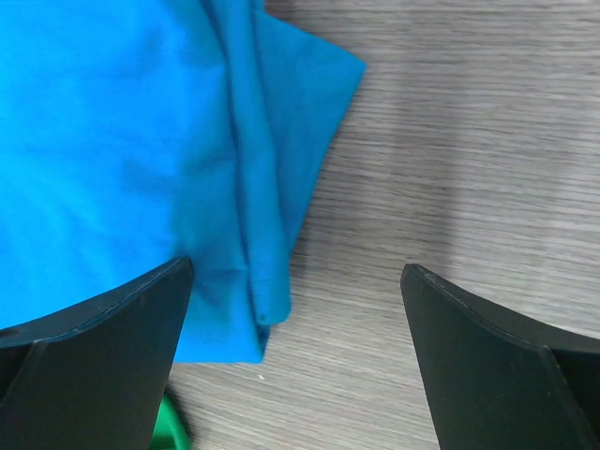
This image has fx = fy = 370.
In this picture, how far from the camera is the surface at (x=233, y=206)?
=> 14.0 cm.
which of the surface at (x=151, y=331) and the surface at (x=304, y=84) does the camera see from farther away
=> The surface at (x=304, y=84).
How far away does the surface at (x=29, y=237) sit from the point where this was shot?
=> 15.6 cm.
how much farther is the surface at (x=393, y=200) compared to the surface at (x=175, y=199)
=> 2.7 cm.
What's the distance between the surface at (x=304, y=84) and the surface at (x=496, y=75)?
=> 7.5 cm.
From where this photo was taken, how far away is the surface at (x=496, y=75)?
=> 14.1 cm.
